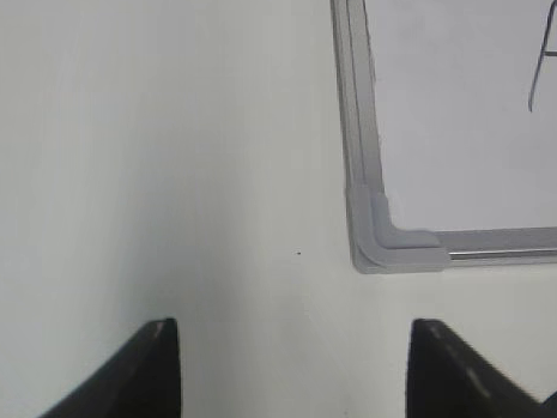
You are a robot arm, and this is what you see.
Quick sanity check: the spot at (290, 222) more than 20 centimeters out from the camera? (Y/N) Y.
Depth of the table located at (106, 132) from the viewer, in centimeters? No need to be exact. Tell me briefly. The distance from the camera to the table located at (106, 132) is 35 centimeters.
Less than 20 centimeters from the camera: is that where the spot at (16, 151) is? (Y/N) N.
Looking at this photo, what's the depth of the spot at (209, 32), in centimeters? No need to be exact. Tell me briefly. The z-distance from the camera to the spot at (209, 32) is 37 centimeters.
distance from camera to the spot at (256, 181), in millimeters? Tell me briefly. From where the picture was taken, the spot at (256, 181) is about 337 millimeters away.
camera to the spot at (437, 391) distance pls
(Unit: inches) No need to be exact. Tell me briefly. Measured from the camera, the spot at (437, 391) is 4 inches away.
